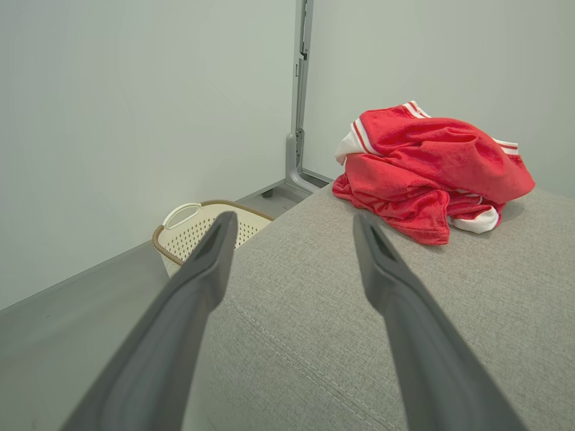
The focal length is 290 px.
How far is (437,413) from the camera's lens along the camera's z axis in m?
0.053

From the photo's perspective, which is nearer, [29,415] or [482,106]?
[29,415]

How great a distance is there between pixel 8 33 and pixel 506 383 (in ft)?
2.396

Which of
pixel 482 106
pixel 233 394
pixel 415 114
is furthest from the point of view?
pixel 482 106

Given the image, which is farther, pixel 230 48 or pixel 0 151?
pixel 230 48

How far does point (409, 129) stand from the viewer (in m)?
0.336

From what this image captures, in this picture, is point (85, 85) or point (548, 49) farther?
point (548, 49)

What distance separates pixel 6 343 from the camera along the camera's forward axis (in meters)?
0.585

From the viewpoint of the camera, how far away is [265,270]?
307 mm

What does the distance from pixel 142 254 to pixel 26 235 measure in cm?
30.7

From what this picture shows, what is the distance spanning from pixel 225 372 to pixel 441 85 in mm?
827

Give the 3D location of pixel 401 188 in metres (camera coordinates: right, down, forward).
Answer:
(0.120, -0.028, 0.309)

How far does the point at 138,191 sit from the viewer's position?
2.182 feet

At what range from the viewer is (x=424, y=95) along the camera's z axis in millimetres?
792

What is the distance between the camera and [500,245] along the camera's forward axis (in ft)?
1.052

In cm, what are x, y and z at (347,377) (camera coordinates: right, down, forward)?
(4.6, 12.5, 22.8)

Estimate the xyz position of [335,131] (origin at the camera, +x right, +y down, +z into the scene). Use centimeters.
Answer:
(16.8, -29.3, 101.5)

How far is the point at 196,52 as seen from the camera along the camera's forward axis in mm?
638

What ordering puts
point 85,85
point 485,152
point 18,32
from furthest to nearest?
point 85,85, point 18,32, point 485,152

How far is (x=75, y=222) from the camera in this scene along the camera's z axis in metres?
0.591

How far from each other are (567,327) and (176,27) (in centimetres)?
75.5

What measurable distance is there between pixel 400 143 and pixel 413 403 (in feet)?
1.065

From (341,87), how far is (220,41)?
42.8 centimetres
